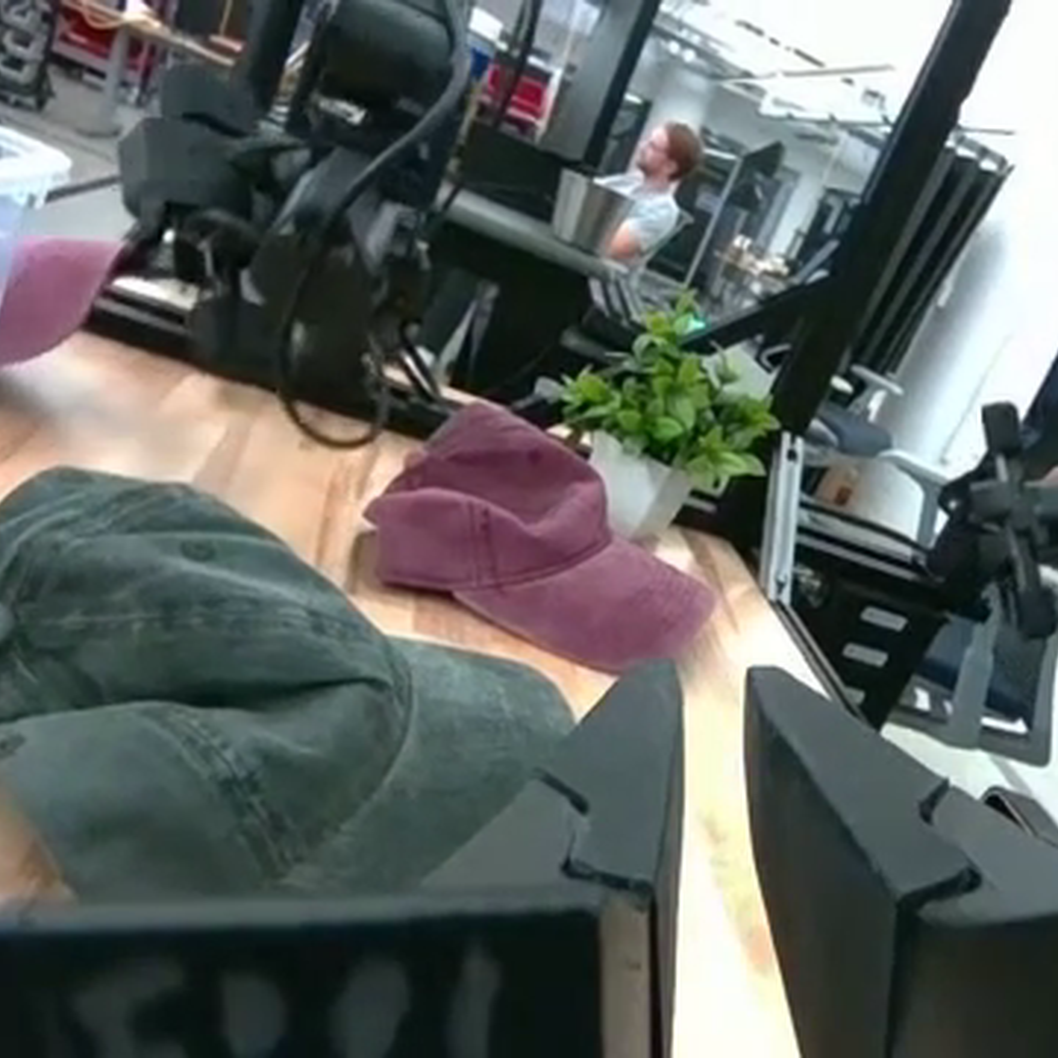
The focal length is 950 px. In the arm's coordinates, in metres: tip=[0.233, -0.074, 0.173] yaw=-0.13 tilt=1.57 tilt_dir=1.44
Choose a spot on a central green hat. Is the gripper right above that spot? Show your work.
Central green hat: at (218, 692)
Spot straight below the gripper: below the image
Error right in the image ≈ -0.100 m
Error up in the image ≈ 0.185 m
Image right, in the arm's axes = (cos(yaw), sin(yaw)) = (cos(-0.13), sin(-0.13)) = (0.992, -0.130)
Image up, in the arm's axes = (-sin(yaw), cos(yaw)) = (0.130, 0.992)
Move = error right × image right + error up × image up = -0.100 × (0.992, -0.130) + 0.185 × (0.130, 0.992) = (-0.075, 0.197) m
Target = tip + move = (0.233, -0.074) + (-0.075, 0.197) = (0.158, 0.123) m
Length of the move = √((-0.075)² + 0.197²) = 0.211 m
Lined up (within 0.02 m)? 0.211 ≥ 0.02, so no
